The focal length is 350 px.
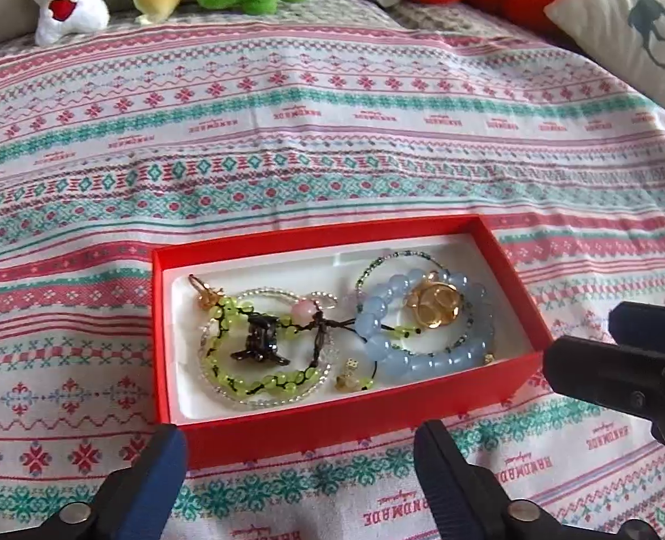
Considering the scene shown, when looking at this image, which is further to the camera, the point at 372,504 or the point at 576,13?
the point at 576,13

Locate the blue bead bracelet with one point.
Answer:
(417, 351)

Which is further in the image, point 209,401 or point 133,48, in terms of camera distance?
point 133,48

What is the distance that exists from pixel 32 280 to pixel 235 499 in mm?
184

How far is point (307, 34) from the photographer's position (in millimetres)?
403

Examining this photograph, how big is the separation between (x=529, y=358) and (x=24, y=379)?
0.840ft

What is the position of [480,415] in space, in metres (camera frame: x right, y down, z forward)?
(0.082, 0.077, 0.207)

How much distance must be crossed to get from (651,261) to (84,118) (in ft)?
1.80

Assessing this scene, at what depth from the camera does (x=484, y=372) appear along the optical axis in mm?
169

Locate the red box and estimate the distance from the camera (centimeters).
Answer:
(360,431), 18.6 centimeters

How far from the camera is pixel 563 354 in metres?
0.12

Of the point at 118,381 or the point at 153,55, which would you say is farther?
the point at 153,55

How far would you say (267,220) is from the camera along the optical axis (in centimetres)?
27.2

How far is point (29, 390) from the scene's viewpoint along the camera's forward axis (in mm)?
168

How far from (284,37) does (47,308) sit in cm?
34.9

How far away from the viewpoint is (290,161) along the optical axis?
11.68 inches

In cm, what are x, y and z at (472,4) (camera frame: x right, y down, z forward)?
(29.1, -54.8, 69.0)

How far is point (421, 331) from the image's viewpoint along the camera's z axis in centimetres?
20.2

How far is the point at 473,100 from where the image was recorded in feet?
1.32
